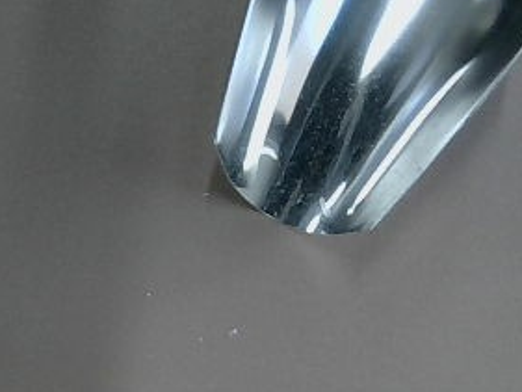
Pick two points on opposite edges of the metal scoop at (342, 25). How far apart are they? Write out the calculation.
Physical size ≈ 9.2 cm
Opposite edges: (250, 0), (505, 71)
Size in the image = √((505 − 250)² + (71 − 0)²) = 265 px
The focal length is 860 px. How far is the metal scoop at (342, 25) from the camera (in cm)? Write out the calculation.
Distance from the camera = focal length × physical size / size in the image = 860 × 9.2 / 265 = 29.9 cm
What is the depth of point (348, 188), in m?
0.31
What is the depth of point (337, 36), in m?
0.30
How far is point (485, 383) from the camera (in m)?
0.33
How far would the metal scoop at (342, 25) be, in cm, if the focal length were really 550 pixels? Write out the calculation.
Distance from the camera = focal length × physical size / size in the image = 550 × 9.2 / 265 = 19.1 cm
